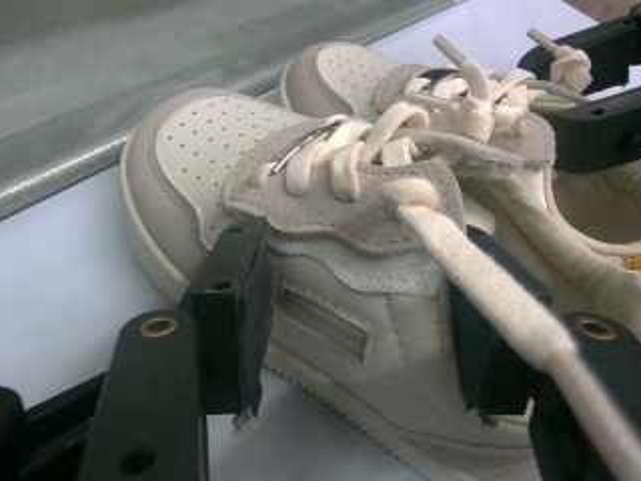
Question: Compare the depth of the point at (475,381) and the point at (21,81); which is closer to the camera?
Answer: the point at (475,381)

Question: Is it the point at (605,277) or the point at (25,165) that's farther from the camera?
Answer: the point at (25,165)

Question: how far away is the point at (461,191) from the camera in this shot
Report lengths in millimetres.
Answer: 112mm

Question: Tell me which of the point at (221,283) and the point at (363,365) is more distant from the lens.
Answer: the point at (363,365)

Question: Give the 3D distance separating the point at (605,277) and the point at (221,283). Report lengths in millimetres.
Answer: 88mm

